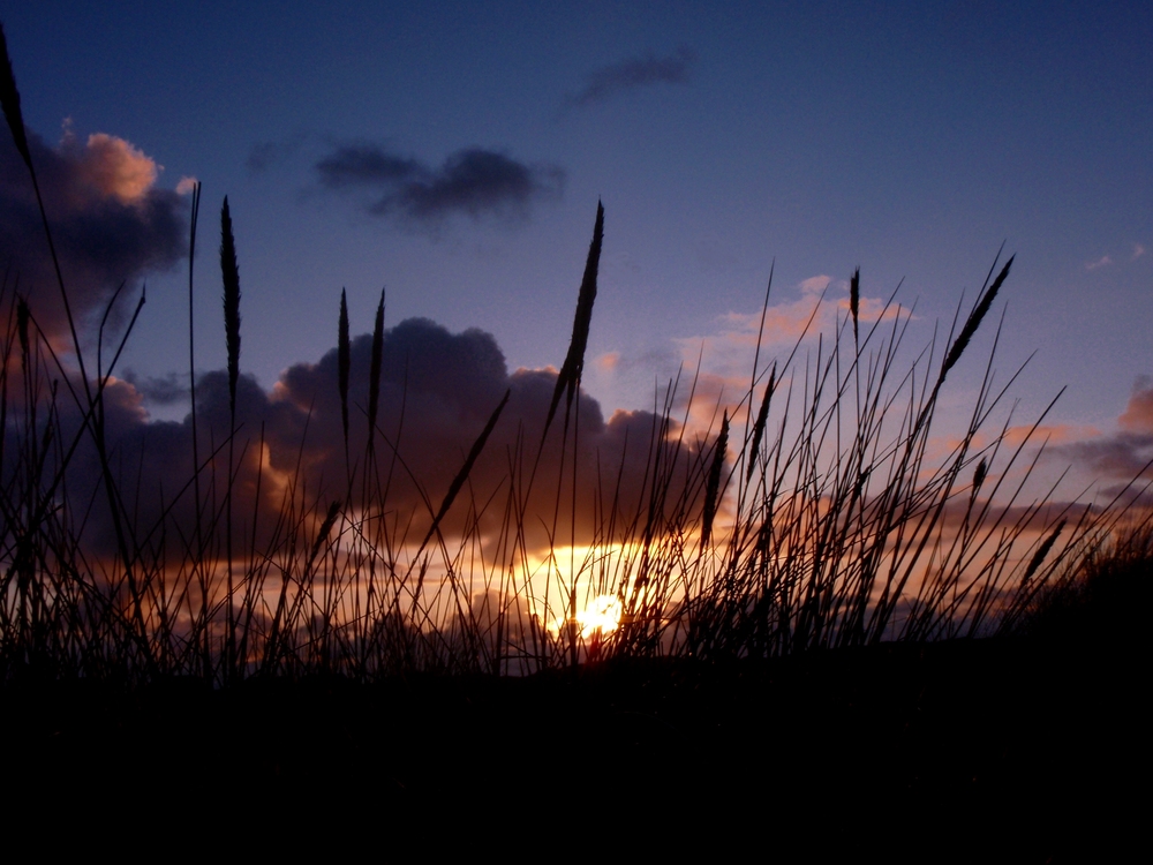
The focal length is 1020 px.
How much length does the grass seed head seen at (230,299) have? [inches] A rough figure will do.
About 8 in

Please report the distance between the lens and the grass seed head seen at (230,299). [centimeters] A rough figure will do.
About 95 cm

